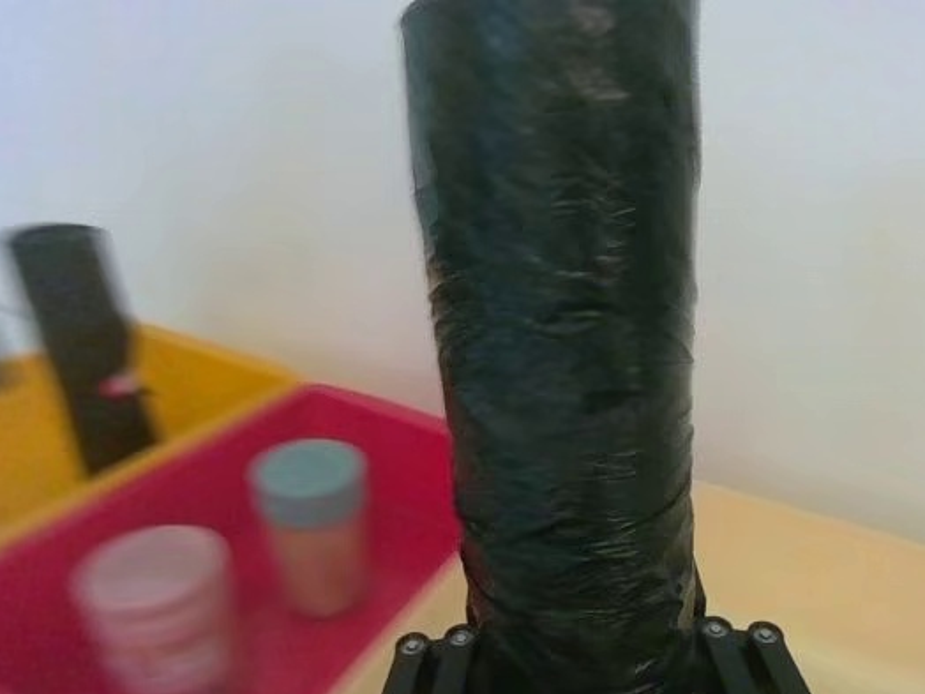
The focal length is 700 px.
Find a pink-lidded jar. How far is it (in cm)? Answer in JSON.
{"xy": [152, 592], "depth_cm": 26.2}
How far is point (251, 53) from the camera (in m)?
0.436
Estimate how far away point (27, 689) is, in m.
0.301
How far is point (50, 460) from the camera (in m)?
0.459
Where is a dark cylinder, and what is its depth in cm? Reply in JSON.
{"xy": [59, 256], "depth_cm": 35.4}
